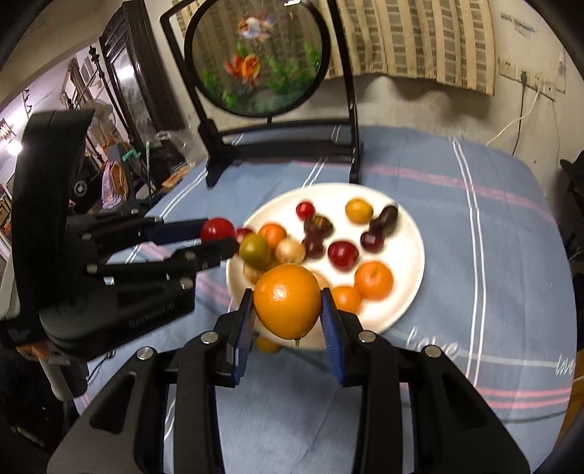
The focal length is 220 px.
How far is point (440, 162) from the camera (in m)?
0.353
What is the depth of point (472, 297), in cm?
19.8
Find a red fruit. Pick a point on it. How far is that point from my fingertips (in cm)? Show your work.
Where the fingertips would meet: at (291, 299), depth ≈ 12.9 cm
Red fruit: at (218, 230), depth ≈ 16.7 cm
Forward = object depth − fingertip depth = 16.7 − 12.9 = 3.8 cm
Right of the fingertips ≈ -5.6 cm
Down from the fingertips ≈ -4.3 cm
Total distance = √(forward² + right² + down²) = √(3.8² + (-5.6)² + (-4.3)²) = 8.0 cm
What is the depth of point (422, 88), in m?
0.657
